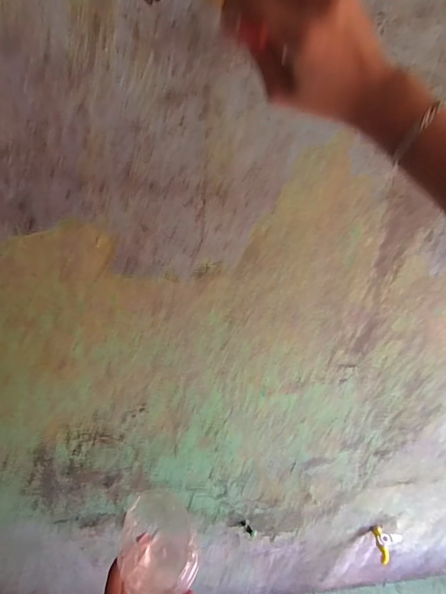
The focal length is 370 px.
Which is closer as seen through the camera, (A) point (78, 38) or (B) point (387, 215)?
(A) point (78, 38)

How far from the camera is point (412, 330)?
635 mm

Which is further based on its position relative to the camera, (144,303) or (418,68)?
(144,303)

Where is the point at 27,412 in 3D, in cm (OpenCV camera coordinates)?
(-32.0, 19.0, 59.8)

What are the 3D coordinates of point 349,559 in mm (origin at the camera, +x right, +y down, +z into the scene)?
(390, 810, 1127)

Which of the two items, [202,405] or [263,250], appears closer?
[263,250]

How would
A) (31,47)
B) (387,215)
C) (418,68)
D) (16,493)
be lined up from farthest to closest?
1. (16,493)
2. (387,215)
3. (418,68)
4. (31,47)

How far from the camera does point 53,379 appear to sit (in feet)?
1.865

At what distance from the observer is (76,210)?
42.3cm

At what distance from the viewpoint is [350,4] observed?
222 mm

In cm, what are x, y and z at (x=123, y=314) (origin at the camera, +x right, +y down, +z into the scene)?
(-14.0, 2.4, 51.6)

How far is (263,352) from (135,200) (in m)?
0.318

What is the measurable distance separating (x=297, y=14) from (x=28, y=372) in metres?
0.553

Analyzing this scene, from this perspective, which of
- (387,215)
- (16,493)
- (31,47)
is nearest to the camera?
(31,47)

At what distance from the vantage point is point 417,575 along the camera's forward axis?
1.286 metres

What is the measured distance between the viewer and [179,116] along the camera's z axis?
384 mm

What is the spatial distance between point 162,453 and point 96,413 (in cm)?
16.9

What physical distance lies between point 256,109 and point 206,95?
0.055m

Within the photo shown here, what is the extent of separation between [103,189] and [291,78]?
0.804 ft

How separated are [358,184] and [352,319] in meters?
0.229

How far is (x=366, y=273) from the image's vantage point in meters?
0.543

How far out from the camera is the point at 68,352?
0.542m

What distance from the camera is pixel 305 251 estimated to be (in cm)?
50.3
